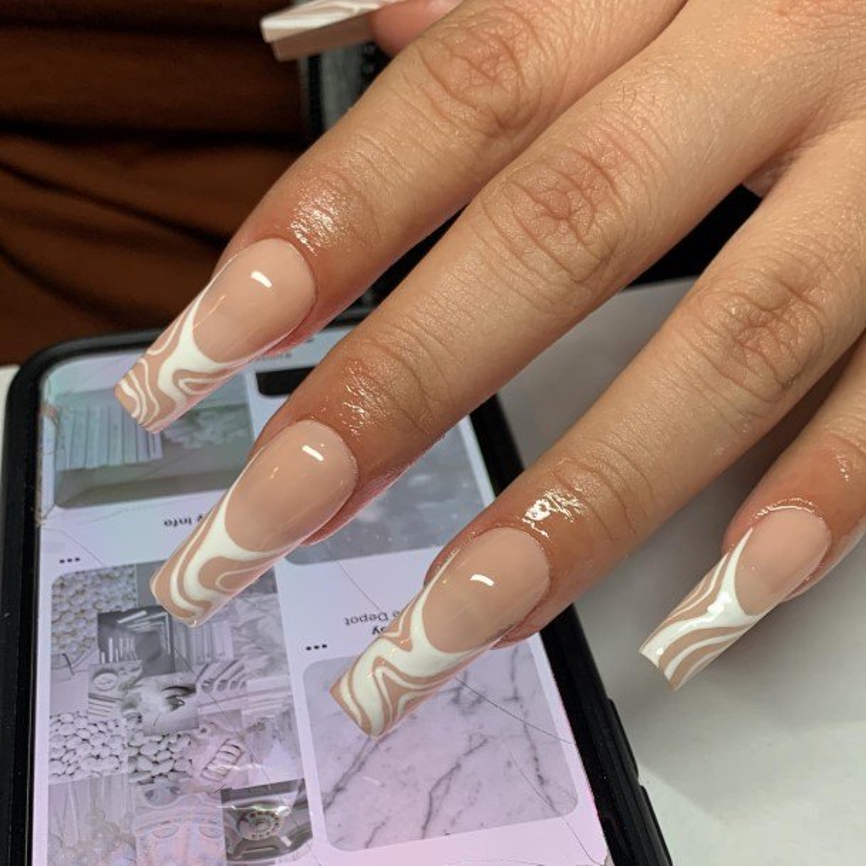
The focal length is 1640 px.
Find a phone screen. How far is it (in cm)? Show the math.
Pixel: (266, 666)
Endpoints: (40, 508), (607, 862)
Size in the image = √((607 − 40)² + (862 − 508)²) = 668 px
Physical size ≈ 7.6 cm
Depth = focal length × physical size ÷ size in the image = 1640 × 7.6 ÷ 668 = 18.7 cm
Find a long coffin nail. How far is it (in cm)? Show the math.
Pixel: (445, 627)
Endpoints: (349, 715), (536, 542)
Size in the image = √((536 − 349)² + (715 − 542)²) = 255 px
Physical size ≈ 2.6 cm
Depth = focal length × physical size ÷ size in the image = 1640 × 2.6 ÷ 255 = 16.7 cm
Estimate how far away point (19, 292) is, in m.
0.243
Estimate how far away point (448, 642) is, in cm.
16.5
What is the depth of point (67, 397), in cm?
21.6
